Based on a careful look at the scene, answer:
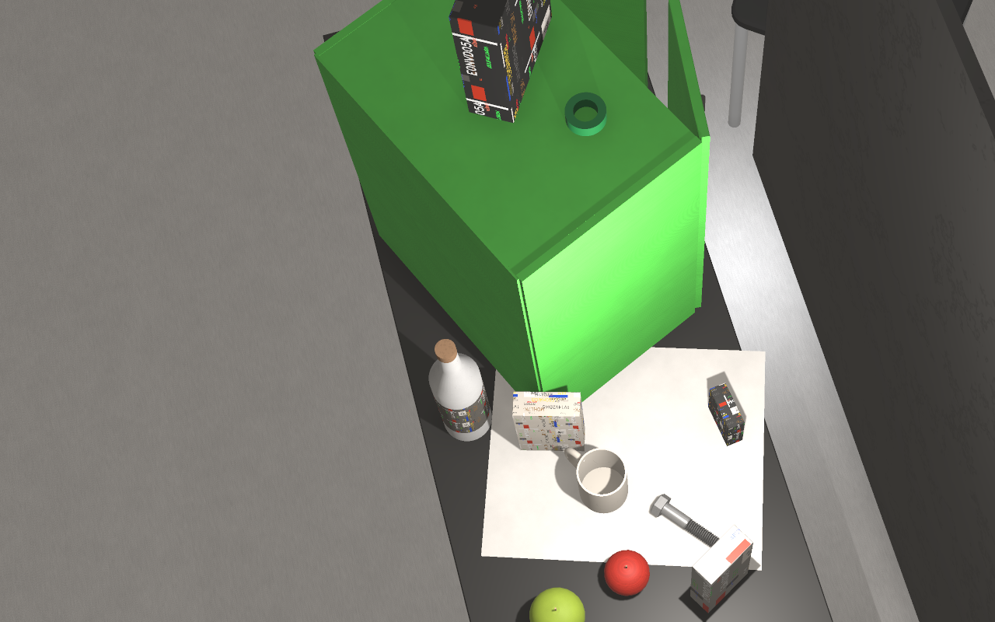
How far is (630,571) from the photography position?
2.499 m

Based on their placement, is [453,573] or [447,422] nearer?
[447,422]

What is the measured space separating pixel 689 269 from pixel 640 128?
0.387 m

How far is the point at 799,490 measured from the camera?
3.542 m

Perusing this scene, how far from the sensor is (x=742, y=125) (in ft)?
12.712

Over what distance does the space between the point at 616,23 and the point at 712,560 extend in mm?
778

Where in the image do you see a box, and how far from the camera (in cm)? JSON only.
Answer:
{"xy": [549, 421], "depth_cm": 251.1}

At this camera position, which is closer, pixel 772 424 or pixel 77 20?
pixel 772 424

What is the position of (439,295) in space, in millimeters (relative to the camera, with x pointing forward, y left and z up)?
(2696, 91, 25)

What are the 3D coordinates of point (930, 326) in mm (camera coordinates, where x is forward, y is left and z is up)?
(2728, -690, -24)

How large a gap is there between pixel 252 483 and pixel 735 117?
133.8 cm

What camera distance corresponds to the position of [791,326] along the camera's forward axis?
3680 millimetres

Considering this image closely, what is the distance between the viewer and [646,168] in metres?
2.176

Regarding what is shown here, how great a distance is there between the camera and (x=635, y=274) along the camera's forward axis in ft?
7.846

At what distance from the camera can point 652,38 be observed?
3.982 metres

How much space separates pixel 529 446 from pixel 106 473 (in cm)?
139.6

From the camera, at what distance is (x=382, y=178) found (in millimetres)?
2456
